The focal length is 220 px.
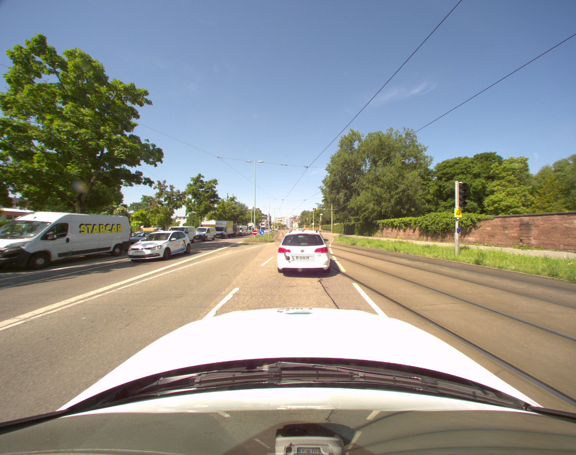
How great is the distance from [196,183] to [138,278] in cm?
3200

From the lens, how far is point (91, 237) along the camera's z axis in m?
11.4

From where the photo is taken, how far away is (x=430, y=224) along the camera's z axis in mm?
20360

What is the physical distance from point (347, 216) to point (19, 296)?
42245mm

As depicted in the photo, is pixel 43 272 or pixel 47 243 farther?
pixel 47 243

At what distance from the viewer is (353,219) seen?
39.7 meters

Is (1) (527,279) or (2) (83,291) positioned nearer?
(2) (83,291)

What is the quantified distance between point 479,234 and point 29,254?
25284 mm

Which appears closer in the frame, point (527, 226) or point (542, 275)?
point (542, 275)

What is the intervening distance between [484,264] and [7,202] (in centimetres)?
2867

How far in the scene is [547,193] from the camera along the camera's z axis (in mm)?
45221

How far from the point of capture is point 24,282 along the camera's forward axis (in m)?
6.61

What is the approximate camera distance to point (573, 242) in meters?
10.6

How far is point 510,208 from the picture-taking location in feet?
155

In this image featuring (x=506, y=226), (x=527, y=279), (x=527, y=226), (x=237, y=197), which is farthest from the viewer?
(x=237, y=197)

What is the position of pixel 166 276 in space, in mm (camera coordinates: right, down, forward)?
(-3935, 1553, 6762)

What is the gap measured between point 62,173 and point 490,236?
2827cm

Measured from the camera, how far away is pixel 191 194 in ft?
107

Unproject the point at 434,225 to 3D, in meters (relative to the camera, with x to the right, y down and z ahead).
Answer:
(12.88, -0.04, 19.49)

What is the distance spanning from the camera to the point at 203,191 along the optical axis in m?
34.4

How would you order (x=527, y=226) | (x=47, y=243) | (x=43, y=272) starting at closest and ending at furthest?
(x=43, y=272) < (x=47, y=243) < (x=527, y=226)

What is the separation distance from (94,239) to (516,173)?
83.1 m

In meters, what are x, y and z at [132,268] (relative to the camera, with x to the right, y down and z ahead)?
(-6.30, 1.63, 8.52)
